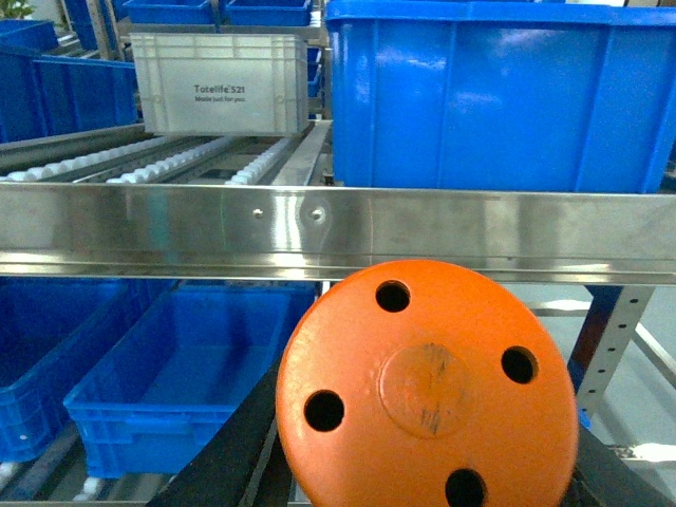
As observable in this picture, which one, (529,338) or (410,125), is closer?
(529,338)

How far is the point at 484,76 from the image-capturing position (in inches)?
14.52

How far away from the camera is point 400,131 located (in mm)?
389

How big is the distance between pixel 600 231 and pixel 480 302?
1.357 feet

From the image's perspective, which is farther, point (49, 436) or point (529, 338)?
point (49, 436)

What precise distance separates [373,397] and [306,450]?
1.3 centimetres

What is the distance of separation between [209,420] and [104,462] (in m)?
0.223

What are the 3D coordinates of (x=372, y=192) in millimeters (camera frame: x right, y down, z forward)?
(25, -65, 392)

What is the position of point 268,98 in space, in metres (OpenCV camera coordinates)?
(-0.177, -0.383, 0.988)

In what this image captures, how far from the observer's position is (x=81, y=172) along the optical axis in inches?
27.41

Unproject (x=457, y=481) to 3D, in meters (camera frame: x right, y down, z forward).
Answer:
(0.017, 0.032, 0.063)

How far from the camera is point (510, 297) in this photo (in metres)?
0.074

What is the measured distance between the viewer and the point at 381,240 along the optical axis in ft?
1.355

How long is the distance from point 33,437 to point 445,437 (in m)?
0.954

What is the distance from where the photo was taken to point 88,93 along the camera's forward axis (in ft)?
3.315

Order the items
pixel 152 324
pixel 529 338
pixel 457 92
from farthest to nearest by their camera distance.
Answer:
1. pixel 152 324
2. pixel 457 92
3. pixel 529 338

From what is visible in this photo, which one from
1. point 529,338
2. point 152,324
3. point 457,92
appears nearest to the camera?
point 529,338

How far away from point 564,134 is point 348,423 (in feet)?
1.336

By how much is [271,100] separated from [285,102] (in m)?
0.032

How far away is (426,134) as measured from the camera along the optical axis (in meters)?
0.389

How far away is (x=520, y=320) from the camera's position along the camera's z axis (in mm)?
69

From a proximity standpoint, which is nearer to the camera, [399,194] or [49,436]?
[399,194]

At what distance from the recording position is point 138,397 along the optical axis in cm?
90.0
